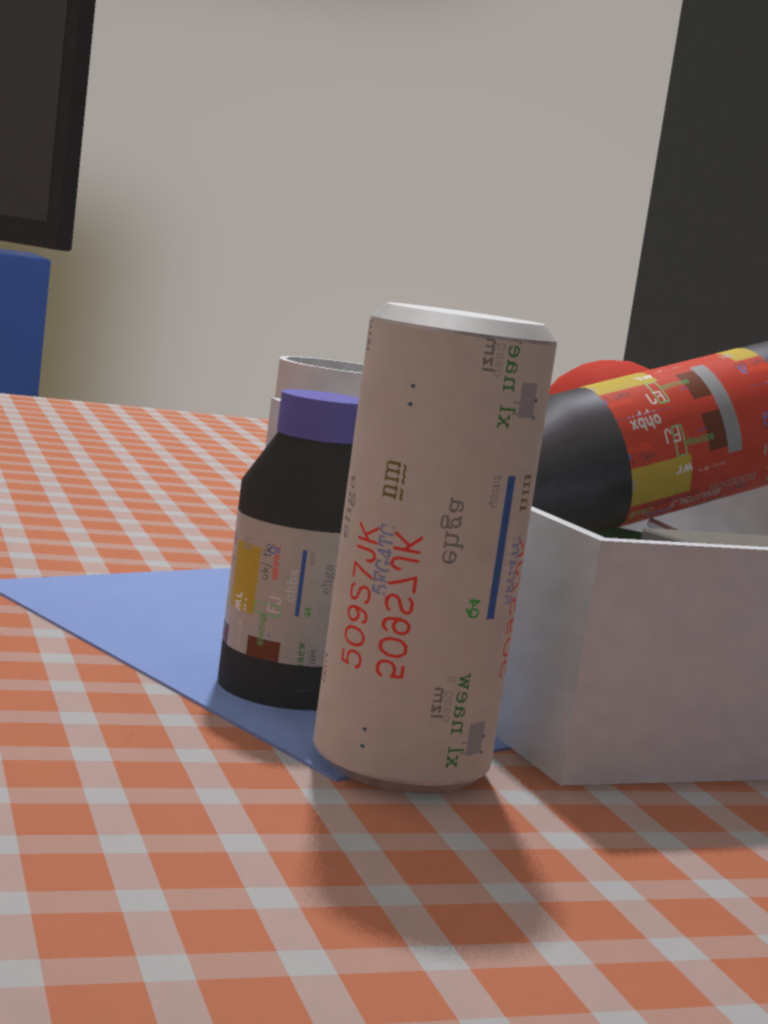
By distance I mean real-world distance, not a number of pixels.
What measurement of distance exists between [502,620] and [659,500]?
16.8cm

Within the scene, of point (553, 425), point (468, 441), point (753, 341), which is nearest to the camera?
point (468, 441)

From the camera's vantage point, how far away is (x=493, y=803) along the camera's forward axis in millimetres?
405

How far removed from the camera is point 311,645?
0.46 m

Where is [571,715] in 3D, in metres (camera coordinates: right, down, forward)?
(0.055, 0.060, 0.421)

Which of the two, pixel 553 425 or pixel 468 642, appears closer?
pixel 468 642

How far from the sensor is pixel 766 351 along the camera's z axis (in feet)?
1.86

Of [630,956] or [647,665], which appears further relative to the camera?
[647,665]

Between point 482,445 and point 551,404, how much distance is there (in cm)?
16.9

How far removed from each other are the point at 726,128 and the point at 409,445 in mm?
5115

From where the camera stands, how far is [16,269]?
102.23 inches

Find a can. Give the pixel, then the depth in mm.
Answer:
[432,545], 385 mm

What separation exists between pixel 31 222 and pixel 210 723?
30.4 cm

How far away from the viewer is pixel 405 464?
0.38 meters

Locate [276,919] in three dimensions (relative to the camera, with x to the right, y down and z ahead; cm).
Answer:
(-2.4, 9.1, 31.7)

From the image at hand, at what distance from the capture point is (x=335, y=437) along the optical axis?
17.89 inches

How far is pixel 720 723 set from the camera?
443mm

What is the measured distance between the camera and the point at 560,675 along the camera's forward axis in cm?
42.7
